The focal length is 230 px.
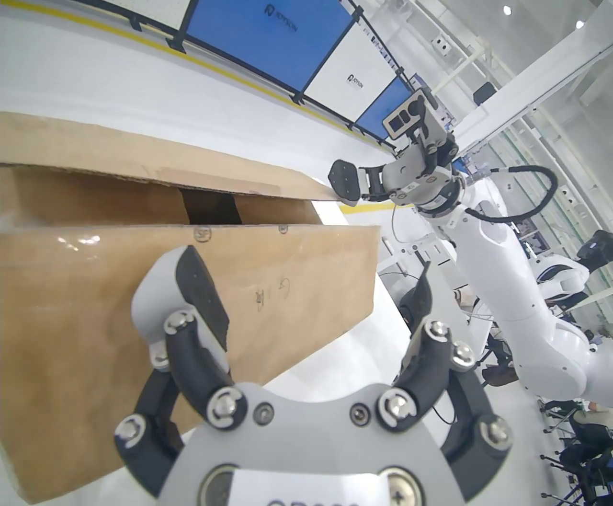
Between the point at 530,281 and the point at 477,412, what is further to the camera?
the point at 530,281

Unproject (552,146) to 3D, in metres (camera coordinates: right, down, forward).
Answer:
(5.913, -2.621, 5.073)

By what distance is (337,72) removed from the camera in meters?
2.793

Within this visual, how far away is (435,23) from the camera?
4262 mm

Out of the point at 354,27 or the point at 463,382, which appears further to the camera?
the point at 354,27

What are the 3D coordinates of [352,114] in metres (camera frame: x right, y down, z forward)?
(0.646, -2.226, 3.619)

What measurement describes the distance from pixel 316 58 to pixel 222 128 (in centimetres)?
168.9

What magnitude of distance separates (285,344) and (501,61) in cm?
706.6

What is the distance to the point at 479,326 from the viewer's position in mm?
1683

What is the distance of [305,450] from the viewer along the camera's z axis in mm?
51

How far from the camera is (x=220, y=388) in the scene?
0.065m

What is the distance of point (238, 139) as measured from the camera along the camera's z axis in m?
1.695

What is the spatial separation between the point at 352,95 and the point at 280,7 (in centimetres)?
164.3

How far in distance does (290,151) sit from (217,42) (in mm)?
1103

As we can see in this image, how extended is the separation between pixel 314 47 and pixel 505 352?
3.618 meters

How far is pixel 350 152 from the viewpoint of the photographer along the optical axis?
3.308 m

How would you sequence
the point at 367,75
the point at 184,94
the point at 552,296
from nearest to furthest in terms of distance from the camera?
the point at 552,296 → the point at 184,94 → the point at 367,75

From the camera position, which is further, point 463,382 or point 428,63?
point 428,63

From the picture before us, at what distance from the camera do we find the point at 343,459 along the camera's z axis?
5.0 cm

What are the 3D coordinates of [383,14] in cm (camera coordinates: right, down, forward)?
(146.8, -491.6, 434.9)

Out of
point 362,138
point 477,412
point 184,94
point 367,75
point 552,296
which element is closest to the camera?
point 477,412

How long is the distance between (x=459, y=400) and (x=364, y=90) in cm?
407.3

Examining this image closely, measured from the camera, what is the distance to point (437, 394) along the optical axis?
0.065 metres
